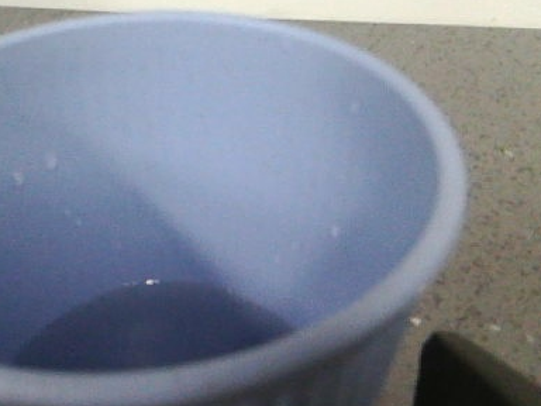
alignment offset from the gripper's centerline to the cup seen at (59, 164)	left by 2.5 centimeters, then up by 3.0 centimeters
remaining stroke from the fingertips to the cup	3.3 centimeters
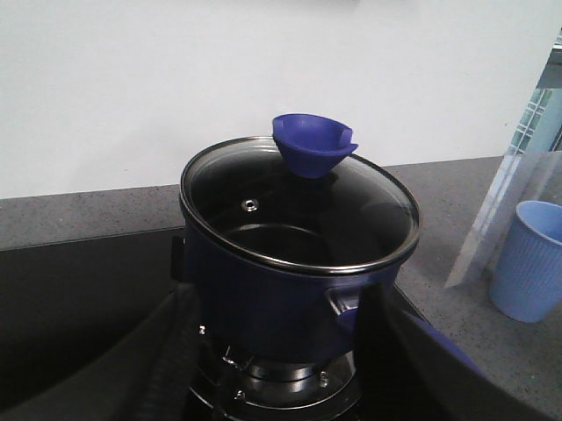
remaining stroke from the fingertips to the cup seen at (525, 288)	26.3 centimeters
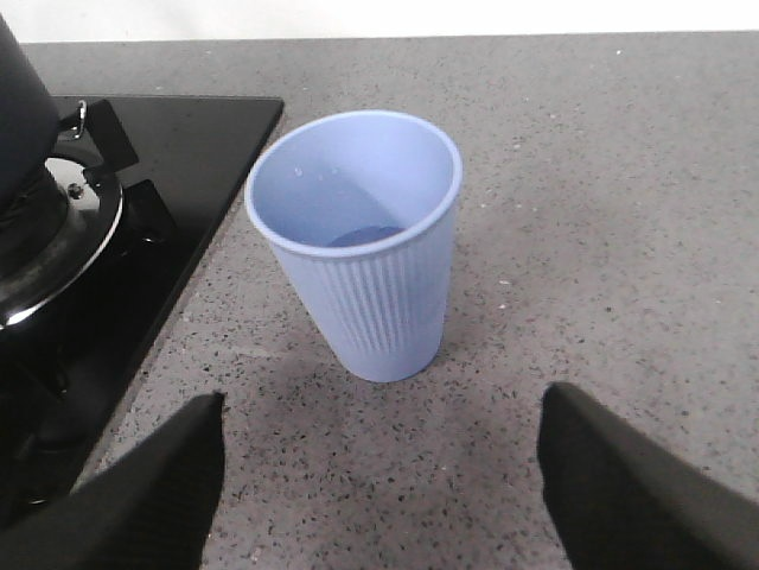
remaining stroke from the fingertips to the cup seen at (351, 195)	15.3 centimeters
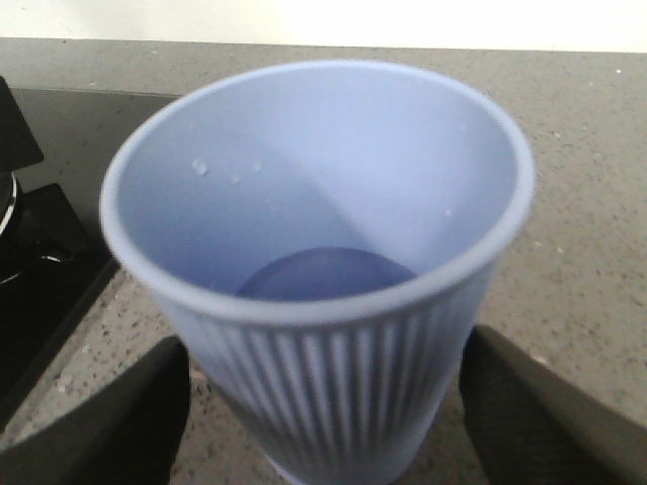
remaining stroke from the fingertips to the cup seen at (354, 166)	2.7 centimeters
